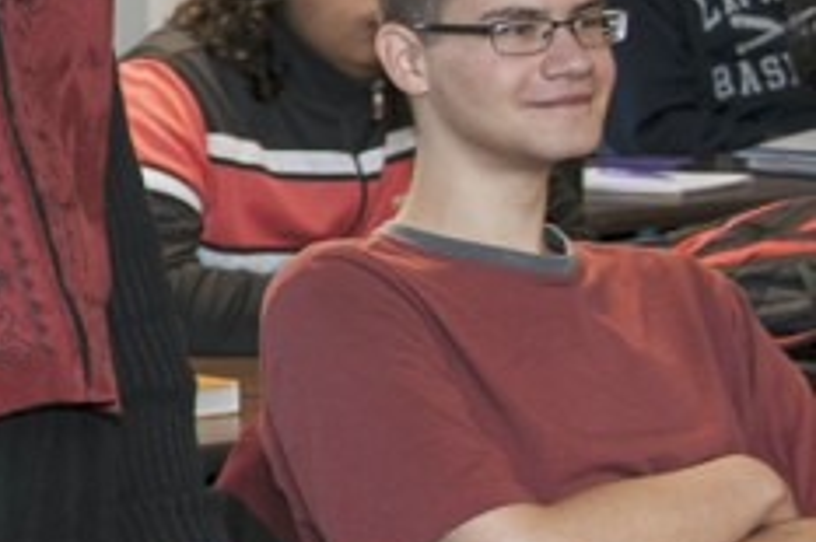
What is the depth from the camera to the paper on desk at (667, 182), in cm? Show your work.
Opposite edges: (583, 178), (749, 183)
Real size across the view ≈ 26.6 cm
Apparent size = √((749 − 583)² + (183 − 178)²) = 166 px
Focal length ≈ 3300 px
Distance = focal length × real size / apparent size = 3300 × 26.6 / 166 = 528.8 cm
